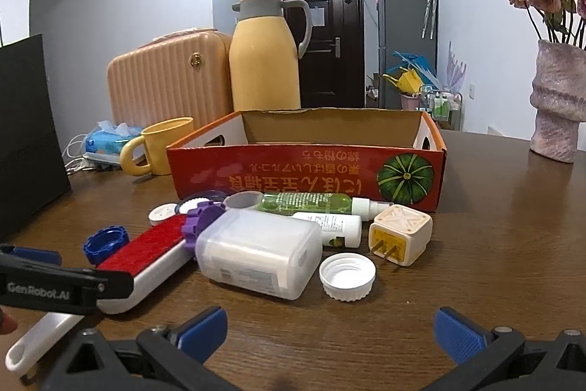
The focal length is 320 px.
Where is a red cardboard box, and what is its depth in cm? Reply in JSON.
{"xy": [379, 155], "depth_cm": 30.9}
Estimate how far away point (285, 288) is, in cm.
21.6
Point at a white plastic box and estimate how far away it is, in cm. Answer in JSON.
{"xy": [251, 250], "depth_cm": 22.1}
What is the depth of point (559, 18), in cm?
36.2
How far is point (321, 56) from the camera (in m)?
4.162
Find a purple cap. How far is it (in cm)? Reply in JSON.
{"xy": [208, 211], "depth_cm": 25.2}
